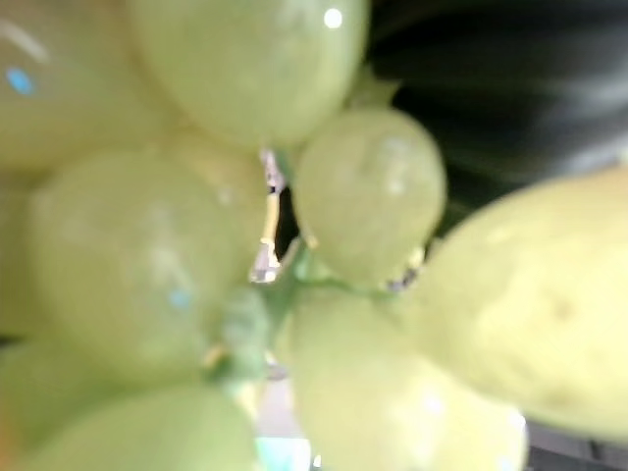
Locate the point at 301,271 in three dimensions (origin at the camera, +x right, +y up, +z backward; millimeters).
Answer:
(-5, -4, -77)

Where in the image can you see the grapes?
(369, 191)

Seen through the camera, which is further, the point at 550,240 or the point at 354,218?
the point at 354,218

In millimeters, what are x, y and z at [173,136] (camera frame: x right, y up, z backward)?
(-27, 22, -57)

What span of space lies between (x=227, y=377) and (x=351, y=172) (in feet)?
0.15

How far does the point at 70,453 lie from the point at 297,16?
76 millimetres

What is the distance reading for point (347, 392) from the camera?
2.22 inches

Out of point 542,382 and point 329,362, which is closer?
point 542,382

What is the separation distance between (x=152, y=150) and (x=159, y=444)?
48mm

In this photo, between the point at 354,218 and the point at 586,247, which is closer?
the point at 586,247

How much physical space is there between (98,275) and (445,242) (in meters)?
0.06

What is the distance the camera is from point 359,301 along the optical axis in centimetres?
8.2

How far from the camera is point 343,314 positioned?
7.8 cm

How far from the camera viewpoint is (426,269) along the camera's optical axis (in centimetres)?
6.5

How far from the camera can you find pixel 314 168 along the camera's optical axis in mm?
64

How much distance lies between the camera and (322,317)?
7.8cm

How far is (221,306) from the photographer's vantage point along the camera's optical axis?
0.07m

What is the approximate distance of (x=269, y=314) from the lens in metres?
0.07
